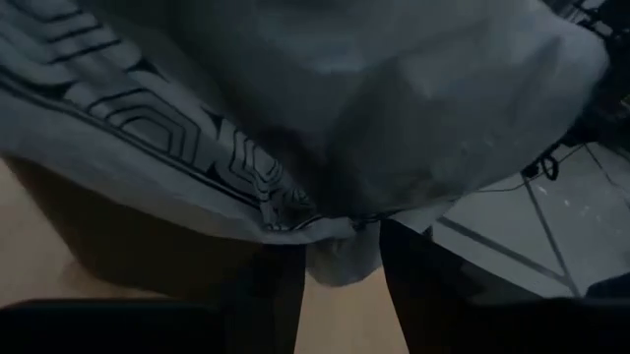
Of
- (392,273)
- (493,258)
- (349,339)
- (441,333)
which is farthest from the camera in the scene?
(493,258)

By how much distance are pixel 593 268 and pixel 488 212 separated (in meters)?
0.929

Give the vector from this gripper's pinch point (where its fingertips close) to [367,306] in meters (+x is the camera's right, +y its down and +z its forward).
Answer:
(0.037, 0.099, 0.186)

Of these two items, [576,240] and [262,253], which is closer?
[262,253]

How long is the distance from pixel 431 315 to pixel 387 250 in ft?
0.089

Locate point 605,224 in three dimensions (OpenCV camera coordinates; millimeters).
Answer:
(2622, 407, 2862)

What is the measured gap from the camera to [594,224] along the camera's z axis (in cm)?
275.3

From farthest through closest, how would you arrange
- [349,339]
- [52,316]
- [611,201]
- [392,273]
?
[611,201] > [349,339] > [392,273] > [52,316]

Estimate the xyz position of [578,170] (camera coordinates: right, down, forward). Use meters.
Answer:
(2.868, -0.103, 3.461)

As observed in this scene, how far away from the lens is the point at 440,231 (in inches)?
72.04

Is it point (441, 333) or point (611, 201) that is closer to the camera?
point (441, 333)

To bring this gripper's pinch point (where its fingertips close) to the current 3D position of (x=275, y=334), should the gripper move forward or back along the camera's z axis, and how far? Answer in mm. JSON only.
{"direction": "back", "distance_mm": 48}

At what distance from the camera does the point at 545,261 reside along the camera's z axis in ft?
6.884

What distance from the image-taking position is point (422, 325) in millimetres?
76

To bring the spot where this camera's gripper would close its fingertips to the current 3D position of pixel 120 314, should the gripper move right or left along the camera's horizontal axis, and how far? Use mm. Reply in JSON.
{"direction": "left", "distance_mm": 32}

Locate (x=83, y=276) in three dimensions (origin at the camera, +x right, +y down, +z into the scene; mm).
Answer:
(-160, 66, 215)

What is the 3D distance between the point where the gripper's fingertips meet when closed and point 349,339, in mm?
196

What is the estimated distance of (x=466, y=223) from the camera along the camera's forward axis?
198.1 centimetres

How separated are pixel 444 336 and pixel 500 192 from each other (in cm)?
273.7

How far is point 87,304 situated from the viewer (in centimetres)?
3.5

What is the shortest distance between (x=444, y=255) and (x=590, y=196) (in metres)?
4.070

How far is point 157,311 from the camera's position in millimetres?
35

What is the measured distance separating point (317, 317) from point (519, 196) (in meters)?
2.760

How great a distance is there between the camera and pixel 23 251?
0.687 feet

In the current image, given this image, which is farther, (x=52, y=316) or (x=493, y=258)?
(x=493, y=258)

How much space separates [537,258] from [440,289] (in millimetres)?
2507

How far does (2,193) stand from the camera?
0.226m
